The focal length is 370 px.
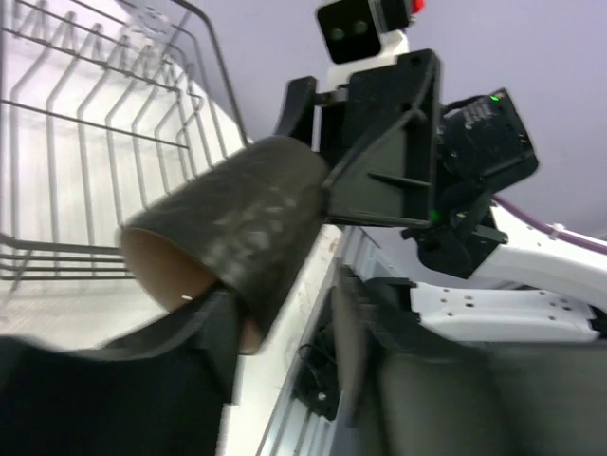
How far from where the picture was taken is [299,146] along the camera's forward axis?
165 millimetres

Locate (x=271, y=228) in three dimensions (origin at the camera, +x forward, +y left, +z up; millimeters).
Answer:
(134, 14, 1)

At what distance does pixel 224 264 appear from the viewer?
0.387 ft

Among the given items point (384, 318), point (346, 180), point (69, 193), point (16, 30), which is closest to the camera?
point (384, 318)

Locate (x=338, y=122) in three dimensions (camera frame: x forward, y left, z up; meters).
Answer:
(0.265, -0.021, 0.078)

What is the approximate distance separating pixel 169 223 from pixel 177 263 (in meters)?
0.035

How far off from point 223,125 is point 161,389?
2.011 feet

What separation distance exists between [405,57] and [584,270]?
0.273 meters

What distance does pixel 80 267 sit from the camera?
36.2 cm

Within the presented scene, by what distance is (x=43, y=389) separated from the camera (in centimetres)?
3.9

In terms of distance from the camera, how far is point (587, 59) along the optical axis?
521mm

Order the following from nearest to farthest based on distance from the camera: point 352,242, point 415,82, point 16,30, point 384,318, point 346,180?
point 384,318 → point 346,180 → point 415,82 → point 16,30 → point 352,242

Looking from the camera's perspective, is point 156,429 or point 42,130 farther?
point 42,130

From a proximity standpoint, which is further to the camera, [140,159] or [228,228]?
[140,159]

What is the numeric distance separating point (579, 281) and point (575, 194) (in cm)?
35.6

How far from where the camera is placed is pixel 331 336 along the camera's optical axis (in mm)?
512

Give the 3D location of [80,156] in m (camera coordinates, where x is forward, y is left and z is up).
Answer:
(0.416, 0.261, 0.085)

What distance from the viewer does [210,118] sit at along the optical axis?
24.15 inches

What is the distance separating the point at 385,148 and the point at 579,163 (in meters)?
0.569

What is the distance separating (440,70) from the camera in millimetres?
212

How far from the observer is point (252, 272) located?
0.125 meters

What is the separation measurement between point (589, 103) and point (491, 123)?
0.427 m

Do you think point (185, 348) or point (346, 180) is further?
point (346, 180)
